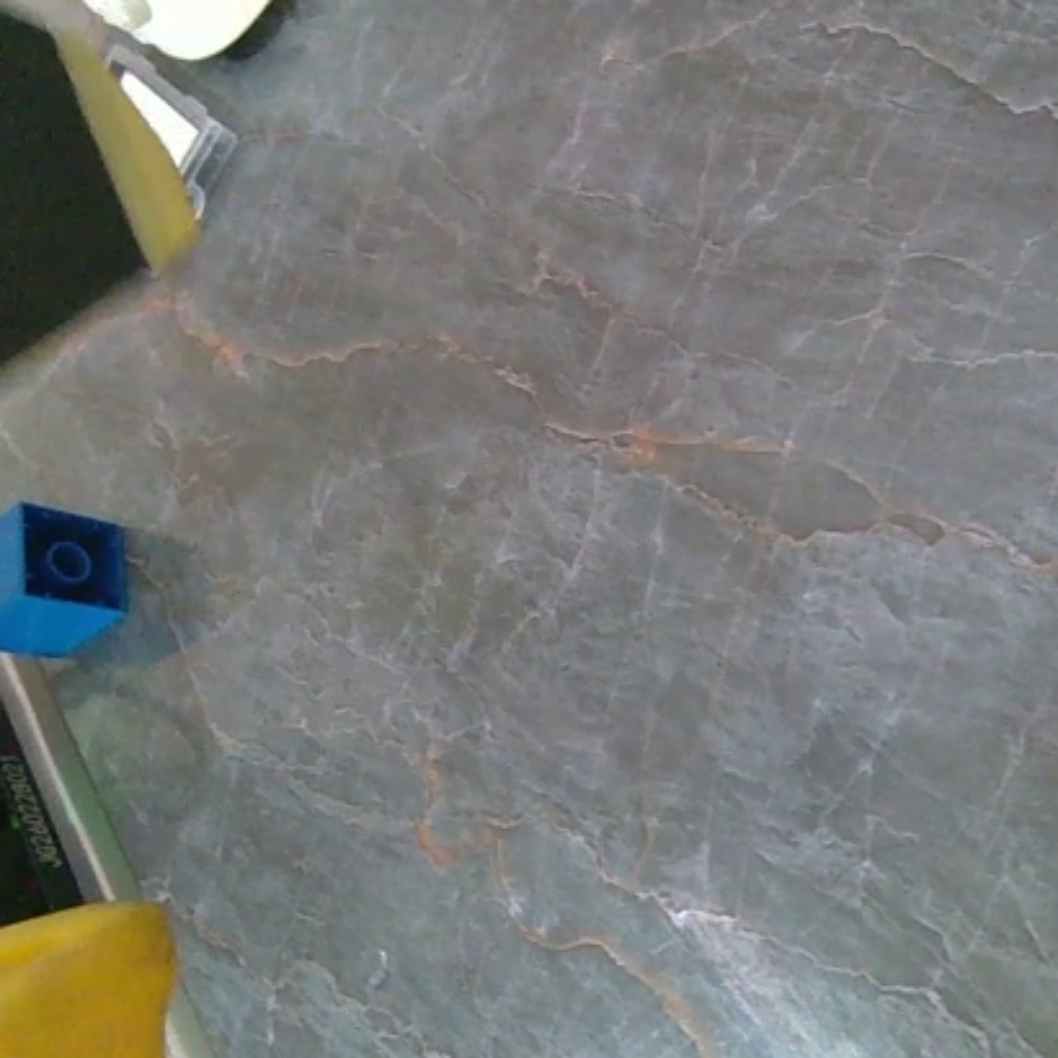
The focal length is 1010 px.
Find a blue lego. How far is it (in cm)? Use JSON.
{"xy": [42, 581], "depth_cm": 29.7}
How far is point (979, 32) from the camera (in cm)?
19.9
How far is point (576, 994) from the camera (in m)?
0.20
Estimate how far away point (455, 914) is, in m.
0.22
